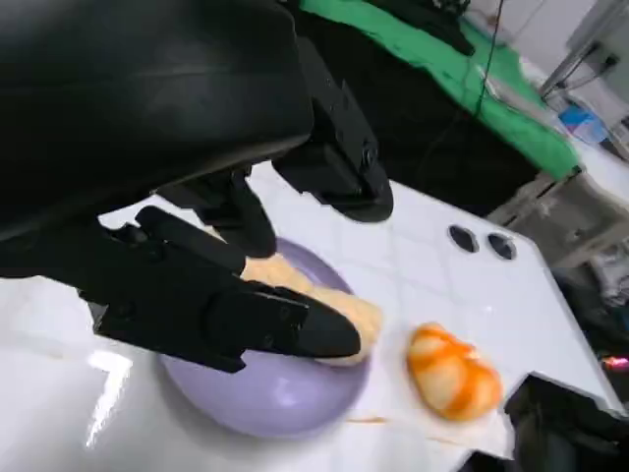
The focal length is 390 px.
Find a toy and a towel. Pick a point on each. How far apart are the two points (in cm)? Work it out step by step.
Toy: pixel (452, 372), depth ≈ 37.0 cm
Towel: pixel (362, 319), depth ≈ 35.6 cm
Gap across the image ≈ 10.4 cm
Depth gap = 37.0 − 35.6 = 1.4 cm
Straight-line distance = √(gap across the image² + depth gap²) = √(10.4² + 1.4²) = 10.5 cm
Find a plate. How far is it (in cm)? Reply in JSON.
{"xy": [266, 394], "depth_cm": 31.6}
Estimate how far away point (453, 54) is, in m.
0.973
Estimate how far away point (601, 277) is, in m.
1.732
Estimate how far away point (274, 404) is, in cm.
31.3
